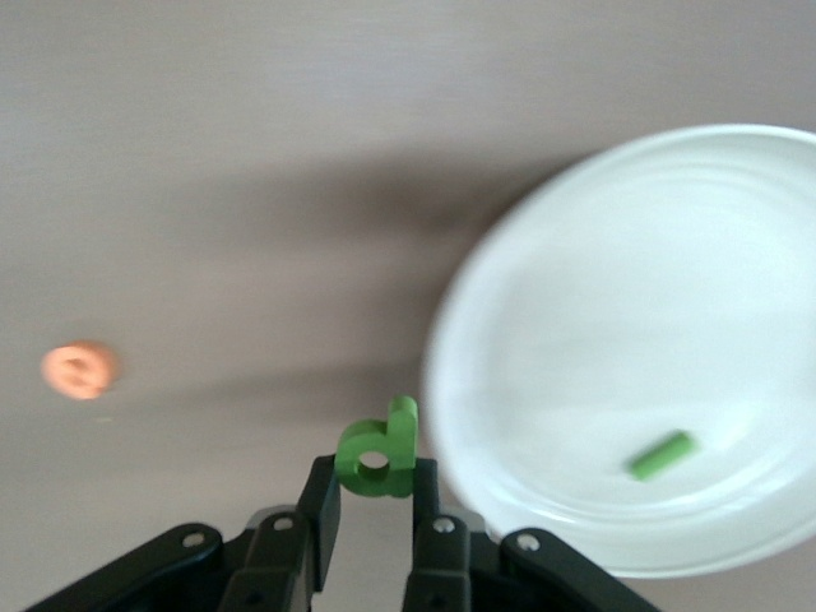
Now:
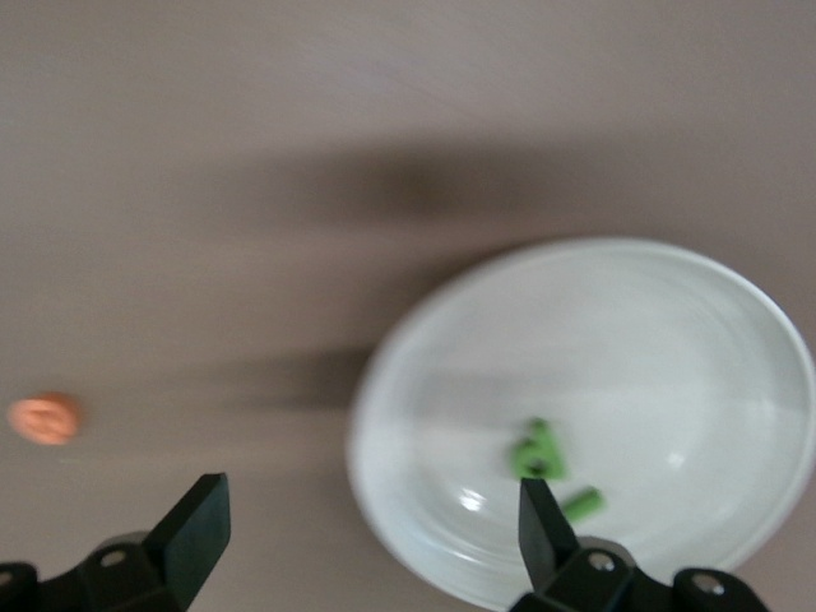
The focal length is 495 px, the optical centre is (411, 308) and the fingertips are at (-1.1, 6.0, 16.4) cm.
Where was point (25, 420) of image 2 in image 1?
[58, 371]
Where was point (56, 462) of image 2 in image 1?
[92, 421]
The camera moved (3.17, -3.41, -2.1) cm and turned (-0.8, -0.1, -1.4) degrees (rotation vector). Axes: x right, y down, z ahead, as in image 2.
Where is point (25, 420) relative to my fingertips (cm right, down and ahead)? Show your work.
Same point in image 1: (58, 371)
Lens distortion: small
Corrected for the turn = (58, 371) rotated by (0.8, 0.1, 1.4) degrees = (59, 355)
Disparity in y = 355 − 420 = -65 px
Pixels from centre = 355 − 308 = 47 px
Depth = (focal length × move down − pixels from centre × move ahead) / disparity = (495 × (-3.41) − 47 × (-2.1)) / (-65) = (-1687.95 − (-98.7)) / (-65) = -1589.25 / (-65) = 24.4 cm
Right of the camera ≈ -19.3 cm
Down from the camera ≈ 5.6 cm
Offset = (right, down, depth) − fingertips = (-19.3, 5.6, 24.4) − (-1.1, 6.0, 16.4) = (-18.2, -0.4, 8.0) cm
Between the fingers? no
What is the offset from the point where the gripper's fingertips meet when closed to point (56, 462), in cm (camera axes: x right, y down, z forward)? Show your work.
Same point in image 1: (92, 421)
Lens distortion: small
Corrected for the turn = (92, 421) rotated by (0.8, 0.1, 1.4) degrees = (92, 406)
Disparity in y = 406 − 462 = -56 px
Pixels from centre = 406 − 308 = 98 px
Depth = (focal length × move down − pixels from centre × move ahead) / disparity = (495 × (-3.41) − 98 × (-2.1)) / (-56) = (-1687.95 − (-205.8)) / (-56) = -1482.15 / (-56) = 26.5 cm
Right of the camera ≈ -19.3 cm
Down from the camera ≈ 8.3 cm
Offset = (right, down, depth) − fingertips = (-19.3, 8.3, 26.5) − (-1.1, 6.0, 16.4) = (-18.2, 2.3, 10.1) cm
Between the fingers? no
